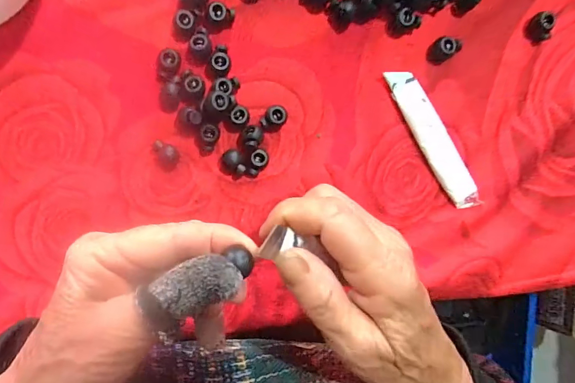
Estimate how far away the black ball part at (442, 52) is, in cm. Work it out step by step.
Endpoints: (428, 61), (457, 38)
Actual span ~ 2.6 cm
Span in the image = sqrt((457 - 428)**2 + (61 - 38)**2) = 37 px
Focal length ~ 390 px
Distance from the camera = focal length * actual span / span in the image = 390 * 2.6 / 37 = 27.4 cm
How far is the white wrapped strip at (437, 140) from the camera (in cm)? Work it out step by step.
Endpoints: (397, 71), (470, 207)
Actual span ~ 11.0 cm
Span in the image = sqrt((470 - 397)**2 + (207 - 71)**2) = 154 px
Distance from the camera = focal length * actual span / span in the image = 390 * 11.0 / 154 = 27.9 cm
